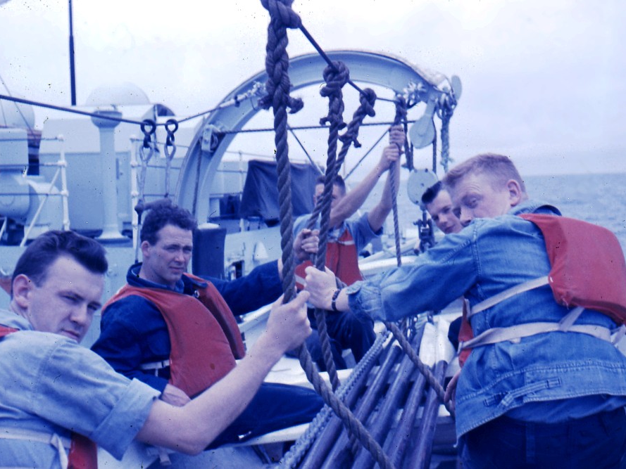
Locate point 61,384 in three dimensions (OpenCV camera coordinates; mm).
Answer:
(-565, 337, 1370)

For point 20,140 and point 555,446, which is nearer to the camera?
point 555,446

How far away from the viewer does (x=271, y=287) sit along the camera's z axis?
3389 millimetres

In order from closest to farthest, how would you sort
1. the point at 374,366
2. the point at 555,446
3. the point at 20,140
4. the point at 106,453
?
the point at 555,446, the point at 106,453, the point at 374,366, the point at 20,140

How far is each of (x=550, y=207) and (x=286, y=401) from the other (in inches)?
64.9

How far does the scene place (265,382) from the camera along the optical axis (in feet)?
10.8

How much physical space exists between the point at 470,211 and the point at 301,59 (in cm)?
406

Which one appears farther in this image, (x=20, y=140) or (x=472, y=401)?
(x=20, y=140)

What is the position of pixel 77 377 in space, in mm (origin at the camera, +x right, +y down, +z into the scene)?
(-534, 324, 1382)

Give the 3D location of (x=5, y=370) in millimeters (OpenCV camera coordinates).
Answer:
(-671, 298, 1332)

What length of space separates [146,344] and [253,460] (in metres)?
0.89

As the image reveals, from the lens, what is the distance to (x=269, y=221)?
42.0ft

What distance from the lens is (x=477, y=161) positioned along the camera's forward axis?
1.89m

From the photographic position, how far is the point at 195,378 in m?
2.67

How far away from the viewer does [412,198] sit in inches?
198

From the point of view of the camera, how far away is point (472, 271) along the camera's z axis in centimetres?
169

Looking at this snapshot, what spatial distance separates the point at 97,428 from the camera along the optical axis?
4.67 feet

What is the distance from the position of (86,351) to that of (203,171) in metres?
5.05

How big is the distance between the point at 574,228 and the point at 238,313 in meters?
2.38

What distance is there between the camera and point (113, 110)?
8832 millimetres

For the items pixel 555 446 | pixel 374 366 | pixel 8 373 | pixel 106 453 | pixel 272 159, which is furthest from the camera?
pixel 272 159

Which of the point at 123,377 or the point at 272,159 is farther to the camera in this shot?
the point at 272,159

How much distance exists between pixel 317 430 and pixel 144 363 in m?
0.79
